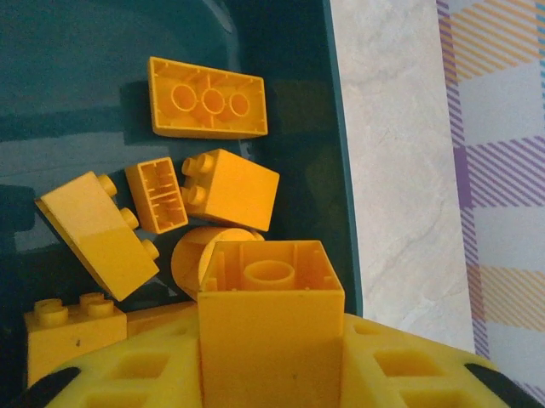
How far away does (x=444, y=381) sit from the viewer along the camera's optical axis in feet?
0.19

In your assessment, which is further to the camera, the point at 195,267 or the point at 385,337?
the point at 195,267

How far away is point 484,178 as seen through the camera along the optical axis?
0.46m

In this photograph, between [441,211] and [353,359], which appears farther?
[441,211]

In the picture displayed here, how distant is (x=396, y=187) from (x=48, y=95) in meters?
0.28

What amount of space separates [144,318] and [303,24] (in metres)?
0.16

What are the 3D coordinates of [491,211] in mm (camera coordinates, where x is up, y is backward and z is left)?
(-8, -459, -311)

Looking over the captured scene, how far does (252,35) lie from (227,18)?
0.061ft

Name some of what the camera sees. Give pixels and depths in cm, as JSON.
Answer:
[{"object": "yellow brick", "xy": [272, 284], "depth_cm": 7.9}]

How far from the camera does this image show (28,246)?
13.5 cm

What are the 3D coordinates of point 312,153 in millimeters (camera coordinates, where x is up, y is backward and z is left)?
(28, -179, -24)

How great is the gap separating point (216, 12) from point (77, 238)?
147mm

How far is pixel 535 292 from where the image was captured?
0.44 meters

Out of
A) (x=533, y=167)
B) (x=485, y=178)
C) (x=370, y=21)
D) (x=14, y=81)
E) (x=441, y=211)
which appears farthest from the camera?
(x=485, y=178)

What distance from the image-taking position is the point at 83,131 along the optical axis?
5.89 inches

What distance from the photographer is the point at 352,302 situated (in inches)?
6.74

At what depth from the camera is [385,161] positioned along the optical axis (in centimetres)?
30.8

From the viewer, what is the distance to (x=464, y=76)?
446 millimetres
